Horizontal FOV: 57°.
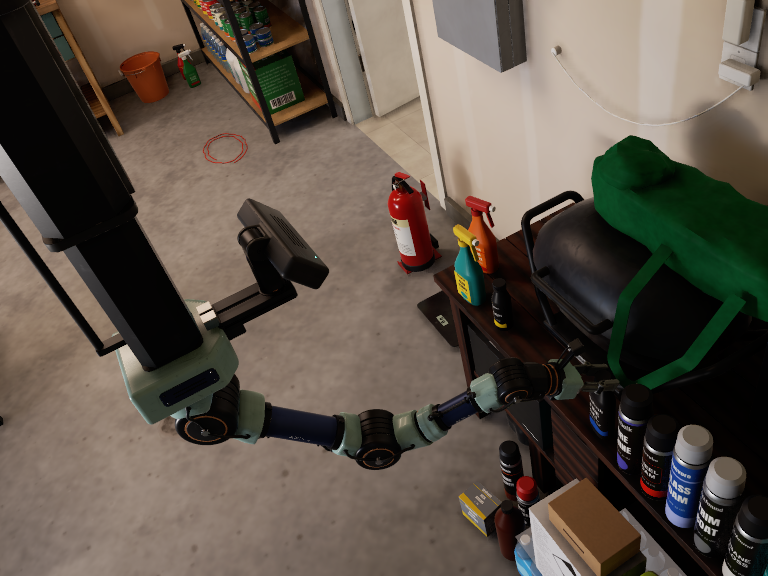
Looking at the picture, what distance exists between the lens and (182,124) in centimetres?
458.3

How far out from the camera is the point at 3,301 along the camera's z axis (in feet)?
11.729

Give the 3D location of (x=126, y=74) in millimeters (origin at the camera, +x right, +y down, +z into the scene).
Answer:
(-1753, -1453, 4773)

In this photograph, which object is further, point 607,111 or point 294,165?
point 294,165

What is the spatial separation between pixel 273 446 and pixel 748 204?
1.800 metres

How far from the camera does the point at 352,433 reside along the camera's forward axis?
55.05 inches

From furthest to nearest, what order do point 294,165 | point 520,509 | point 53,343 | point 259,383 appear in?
point 294,165 → point 53,343 → point 259,383 → point 520,509

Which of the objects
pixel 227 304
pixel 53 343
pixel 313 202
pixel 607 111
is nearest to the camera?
pixel 227 304

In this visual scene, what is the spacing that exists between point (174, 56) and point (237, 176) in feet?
5.711

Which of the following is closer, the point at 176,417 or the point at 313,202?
the point at 176,417

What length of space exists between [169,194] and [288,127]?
82.5 cm

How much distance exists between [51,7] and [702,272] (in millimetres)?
3994

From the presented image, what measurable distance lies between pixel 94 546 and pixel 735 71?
2389 mm

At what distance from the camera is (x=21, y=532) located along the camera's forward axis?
2528 millimetres

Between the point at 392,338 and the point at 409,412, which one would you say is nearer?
the point at 409,412

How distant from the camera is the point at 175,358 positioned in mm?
1161

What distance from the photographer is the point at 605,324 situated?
4.967 ft

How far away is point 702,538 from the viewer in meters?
1.326

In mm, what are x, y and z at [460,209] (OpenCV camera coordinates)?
(347, -356, 3182)

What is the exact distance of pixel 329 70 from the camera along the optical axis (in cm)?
407.3

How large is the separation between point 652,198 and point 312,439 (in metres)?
0.857

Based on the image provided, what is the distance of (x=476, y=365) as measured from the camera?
223.1cm

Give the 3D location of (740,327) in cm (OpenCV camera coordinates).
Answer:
(74.9, 8.3, 147.4)
